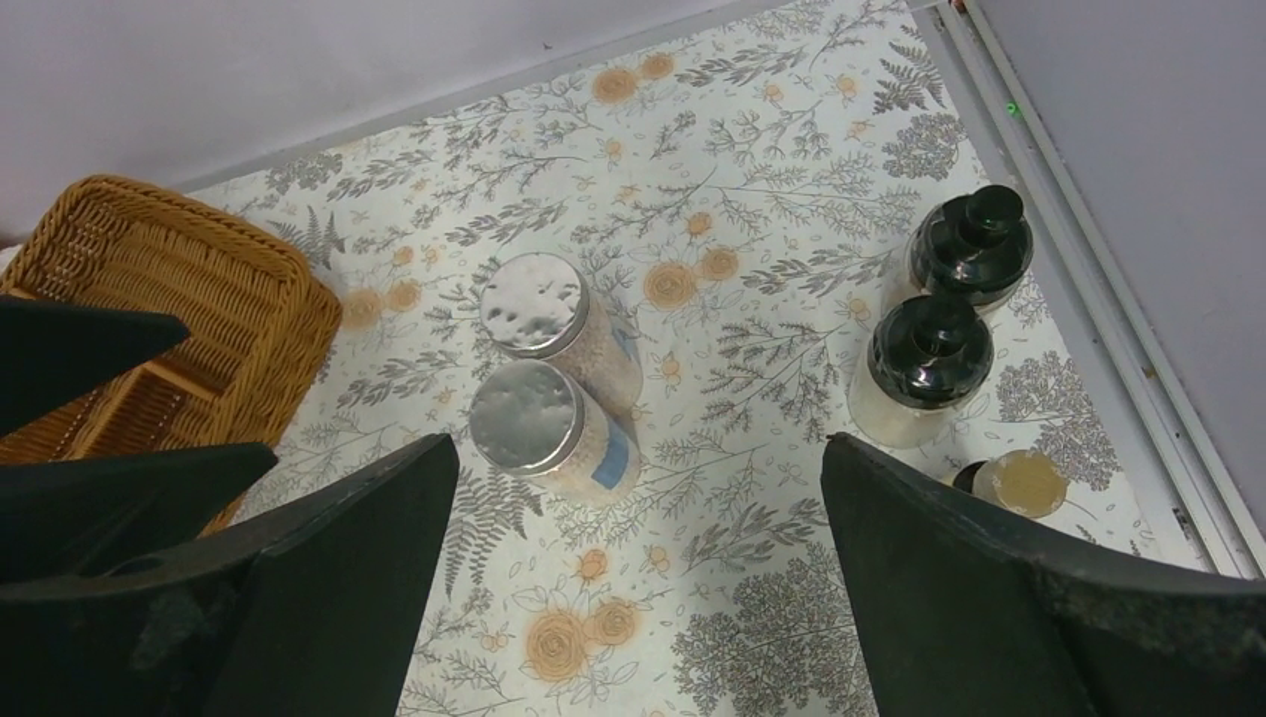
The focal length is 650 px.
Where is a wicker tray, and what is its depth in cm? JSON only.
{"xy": [133, 247], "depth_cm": 60.1}
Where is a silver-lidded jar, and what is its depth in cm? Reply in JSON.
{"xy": [547, 436], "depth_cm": 31.0}
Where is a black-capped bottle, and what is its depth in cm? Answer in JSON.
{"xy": [969, 253], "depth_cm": 33.6}
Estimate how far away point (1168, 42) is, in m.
0.377
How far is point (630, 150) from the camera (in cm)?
53.7
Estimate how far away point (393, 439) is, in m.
0.494
